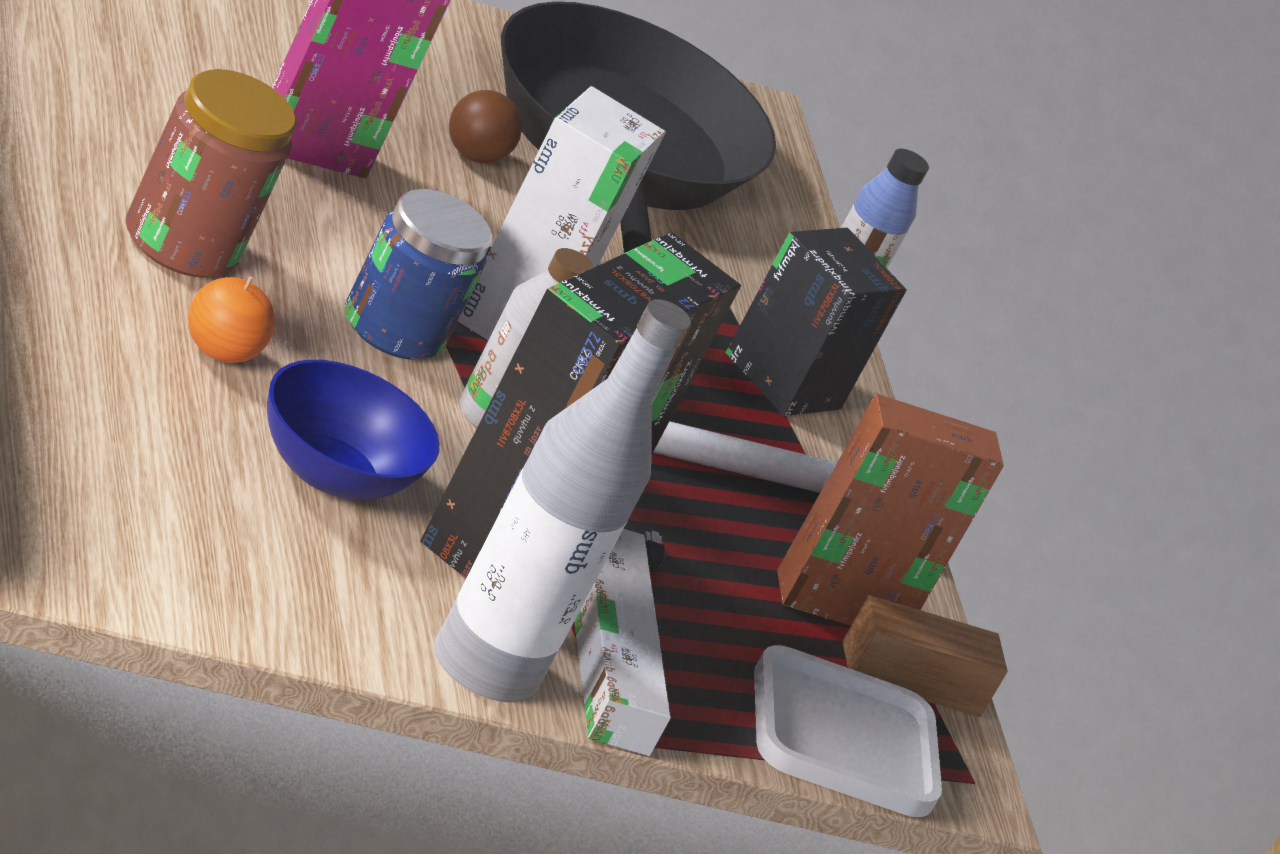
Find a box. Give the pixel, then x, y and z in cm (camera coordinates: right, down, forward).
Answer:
[566, 199], at (-5.3, -16.4, 347.1)

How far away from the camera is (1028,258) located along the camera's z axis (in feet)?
18.173

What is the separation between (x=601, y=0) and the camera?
5.606 meters

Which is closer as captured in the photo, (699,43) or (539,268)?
(539,268)

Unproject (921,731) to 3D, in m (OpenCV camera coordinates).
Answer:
(0.196, 0.212, 3.359)

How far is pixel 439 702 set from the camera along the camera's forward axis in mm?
3162

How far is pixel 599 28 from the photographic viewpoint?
12.915 feet

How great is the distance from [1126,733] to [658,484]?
144.5 centimetres

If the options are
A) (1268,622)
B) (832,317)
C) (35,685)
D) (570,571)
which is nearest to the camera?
(570,571)

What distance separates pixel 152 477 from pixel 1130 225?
265.9 cm

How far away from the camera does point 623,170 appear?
3.445m

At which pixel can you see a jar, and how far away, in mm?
(419, 274), 3428 mm

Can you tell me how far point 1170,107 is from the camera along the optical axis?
6016 millimetres

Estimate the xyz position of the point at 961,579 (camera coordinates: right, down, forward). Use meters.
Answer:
(0.328, 0.156, 4.923)

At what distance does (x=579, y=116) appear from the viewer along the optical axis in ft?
11.363

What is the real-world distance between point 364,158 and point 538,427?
19.32 inches

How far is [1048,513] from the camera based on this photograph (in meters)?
5.101

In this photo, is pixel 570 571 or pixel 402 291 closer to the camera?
pixel 570 571

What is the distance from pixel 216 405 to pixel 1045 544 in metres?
1.868
